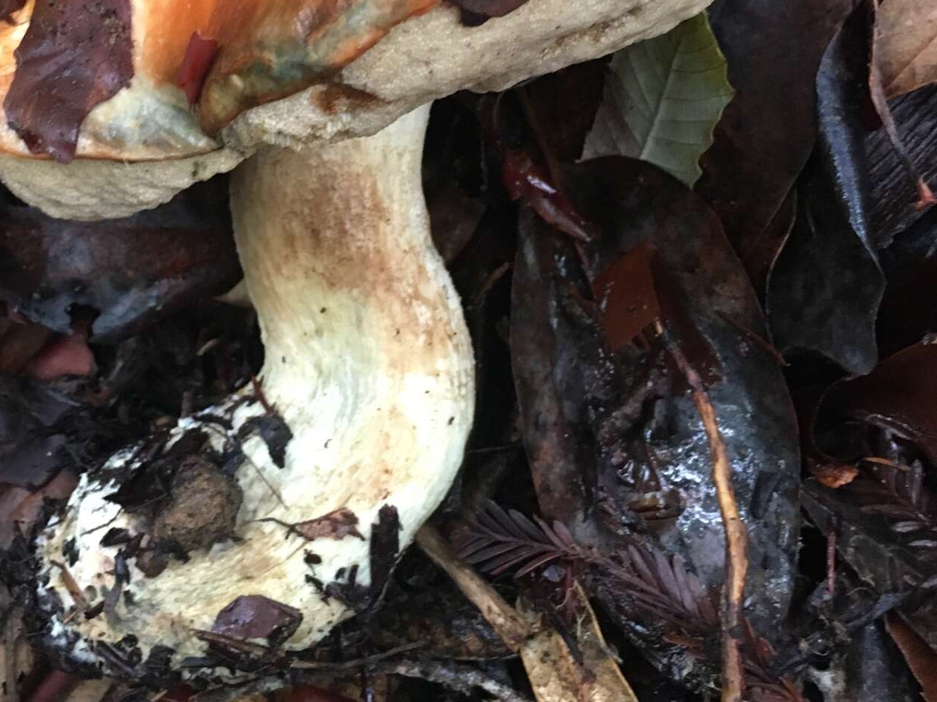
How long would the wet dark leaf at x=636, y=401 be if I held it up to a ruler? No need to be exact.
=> Taking its longest dimension, the wet dark leaf at x=636, y=401 measures about 4in.
